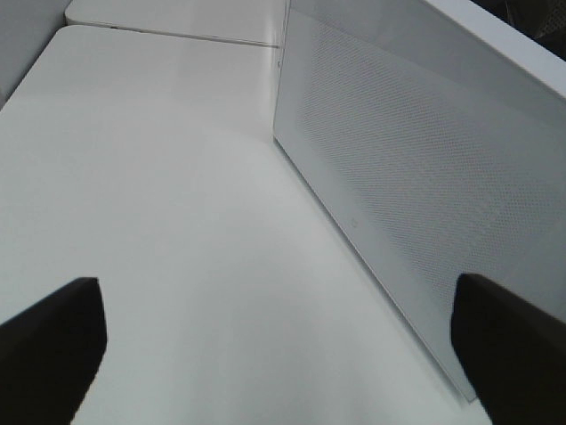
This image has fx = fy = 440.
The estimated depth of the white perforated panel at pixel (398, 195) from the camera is 35.1 centimeters.
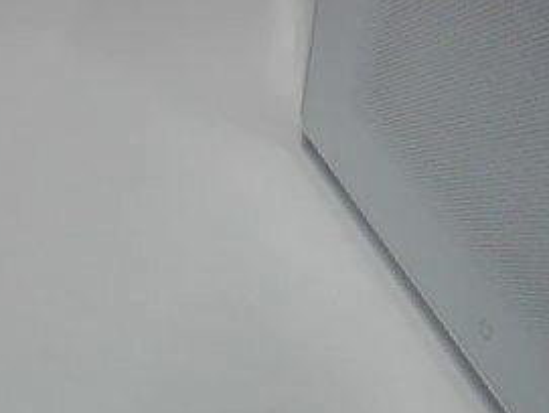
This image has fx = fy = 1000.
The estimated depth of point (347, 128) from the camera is 48.6 centimeters.
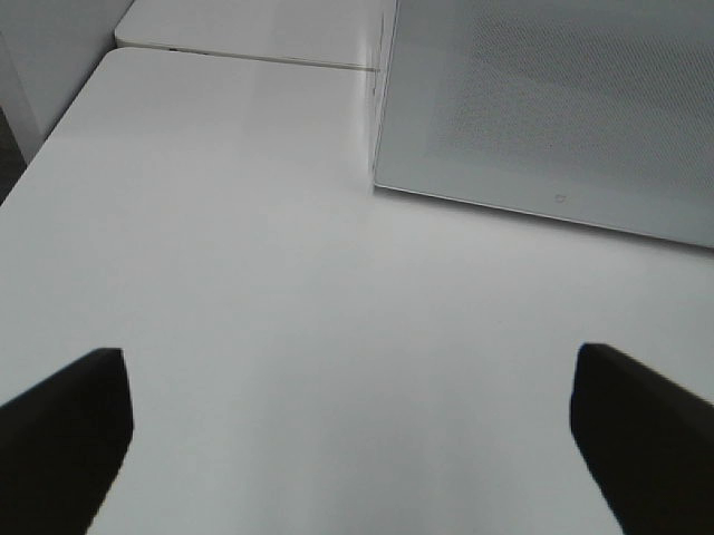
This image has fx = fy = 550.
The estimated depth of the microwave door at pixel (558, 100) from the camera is 44.1 centimeters.
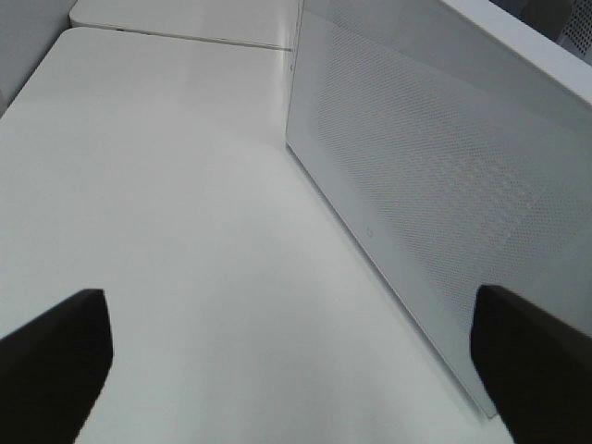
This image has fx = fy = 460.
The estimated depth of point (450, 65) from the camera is 28.5 centimeters.
